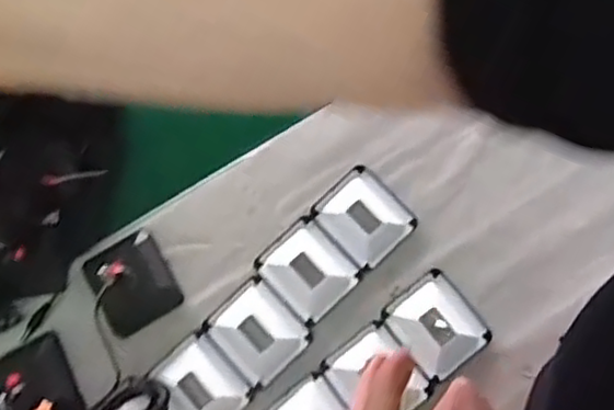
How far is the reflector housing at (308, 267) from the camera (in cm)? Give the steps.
Endpoints: (278, 241), (338, 304)
Actual size ≈ 7.8 cm
Size in pixels = √((338 − 278)² + (304 − 241)²) = 87 px
Focal length ≈ 710 px
Distance from the camera = focal length × actual size / size in pixels = 710 × 7.8 / 87 = 63.7 cm
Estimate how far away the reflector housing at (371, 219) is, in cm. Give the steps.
Endpoints: (334, 188), (394, 250)
Actual size ≈ 7.8 cm
Size in pixels = √((394 − 334)² + (250 − 188)²) = 86 px
Distance from the camera = focal length × actual size / size in pixels = 710 × 7.8 / 86 = 64.4 cm
